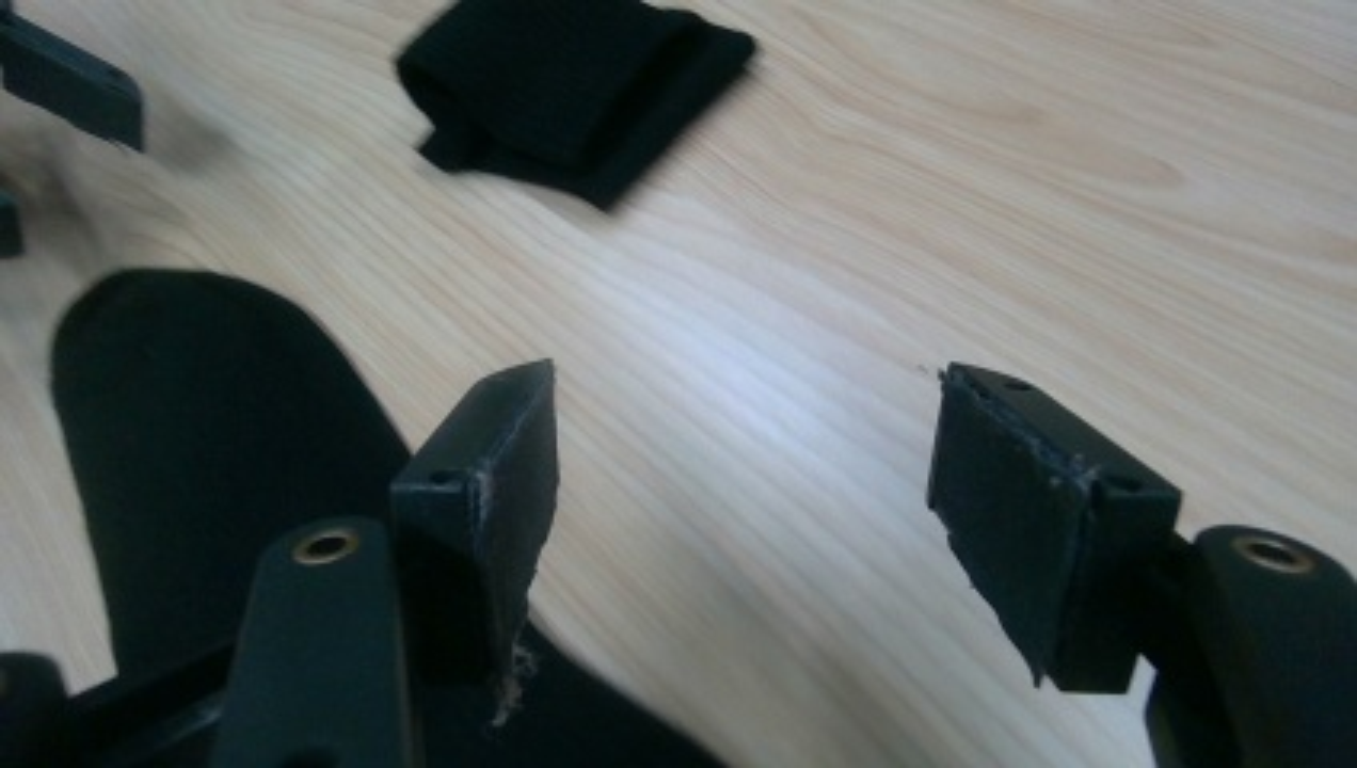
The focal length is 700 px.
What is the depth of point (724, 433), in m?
0.17
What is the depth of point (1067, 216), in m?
0.20
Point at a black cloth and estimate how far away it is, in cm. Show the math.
Location: (558, 88)
Edge pixels: (406, 51), (692, 121)
Apparent span = √((692 - 406)² + (121 - 51)²) = 294 px
True span ≈ 9.1 cm
Distance from the camera = focal length × true span / apparent span = 700 × 9.1 / 294 = 21.7 cm
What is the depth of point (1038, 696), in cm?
13.6
